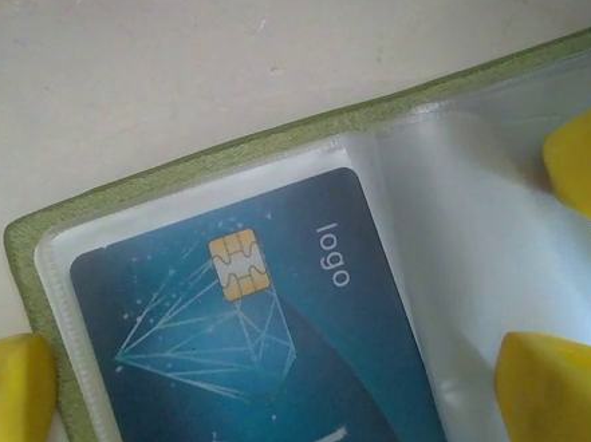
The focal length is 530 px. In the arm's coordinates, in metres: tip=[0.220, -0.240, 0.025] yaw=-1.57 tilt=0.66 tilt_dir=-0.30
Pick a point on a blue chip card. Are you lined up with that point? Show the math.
Blue chip card: pixel (252, 339)
Where the gripper would land if lowered vertically: (273, 359)
Offset right in the image ≈ -0.003 m
Offset up in the image ≈ 0.004 m
Image right, in the arm's axes = (cos(yaw), sin(yaw)) = (cos(-1.57), sin(-1.57)) = (0.001, -1.000)
Image up, in the arm's axes = (-sin(yaw), cos(yaw)) = (1.000, 0.001)
Move = offset right × image right + offset up × image up = -0.003 × (0.001, -1.000) + 0.004 × (1.000, 0.001) = (0.004, 0.003) m
New position = tip + move = (0.220, -0.240) + (0.004, 0.003) = (0.224, -0.237) m
Distance to move = √(0.004² + 0.003²) = 0.005 m
Lined up (within 0.02 m)? 0.005 < 0.02, so yes
